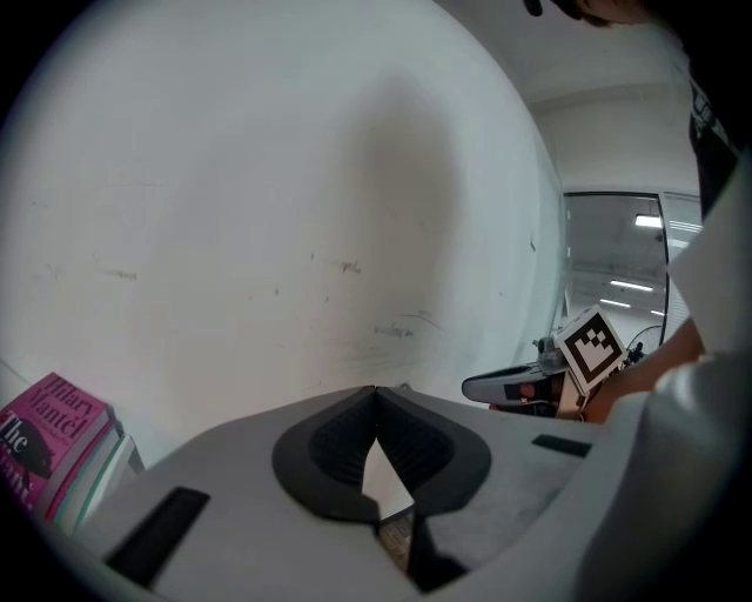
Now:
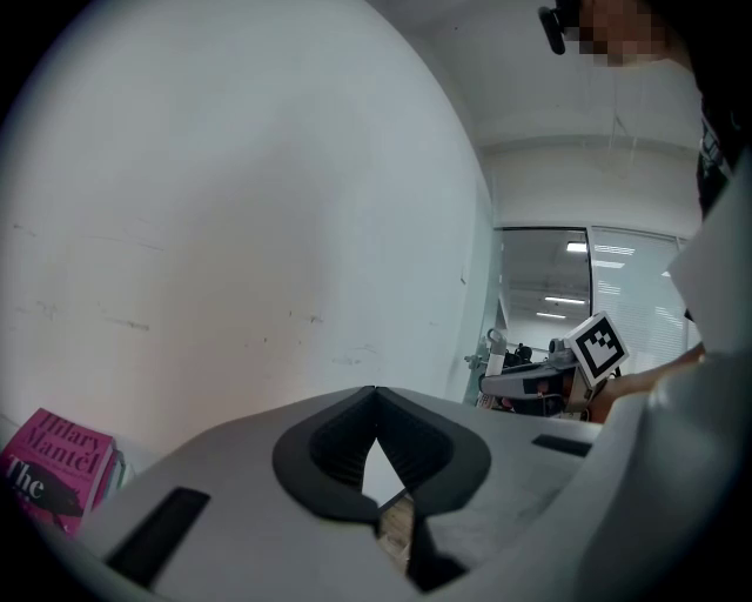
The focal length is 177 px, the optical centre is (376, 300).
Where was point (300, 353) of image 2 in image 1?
[327, 315]
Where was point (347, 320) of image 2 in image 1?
[395, 273]
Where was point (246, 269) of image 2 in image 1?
[250, 195]
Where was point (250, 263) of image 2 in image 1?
[256, 188]
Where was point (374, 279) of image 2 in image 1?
[430, 221]
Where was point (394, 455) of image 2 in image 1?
on the gripper
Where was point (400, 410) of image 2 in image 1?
on the gripper
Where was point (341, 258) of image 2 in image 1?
[383, 186]
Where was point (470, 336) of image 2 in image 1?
[536, 318]
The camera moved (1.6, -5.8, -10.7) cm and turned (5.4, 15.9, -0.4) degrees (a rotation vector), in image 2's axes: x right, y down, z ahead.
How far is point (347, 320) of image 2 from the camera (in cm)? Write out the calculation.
Match in image 1: (395, 273)
Lens distortion: small
Corrected for the turn = (395, 273) rotated by (-5.4, -15.9, 0.4) degrees = (346, 290)
Disparity in y = 290 - 320 = -30 px
Pixels from centre = 290 - 300 = -10 px
Depth = (focal length * move down - pixels from centre * move ahead) / disparity = (177 * (-5.8) - (-10) * (-10.7)) / (-30) = (-1026.6 - 107) / (-30) = -1133.6 / (-30) = 37.8 cm
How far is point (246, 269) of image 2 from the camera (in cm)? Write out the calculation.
Match in image 1: (250, 195)
Lens distortion: too large to triangulate
Depth ~ 22.9 cm
